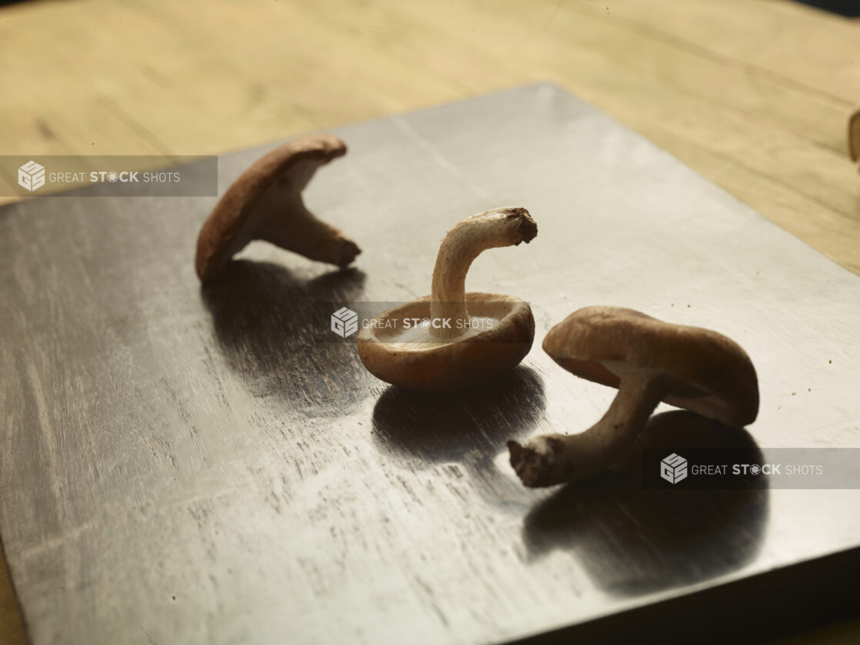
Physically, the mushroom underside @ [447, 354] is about 0.05 m in length.
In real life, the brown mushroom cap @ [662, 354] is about 0.05 m long.
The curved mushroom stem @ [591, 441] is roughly 0.01 m across.
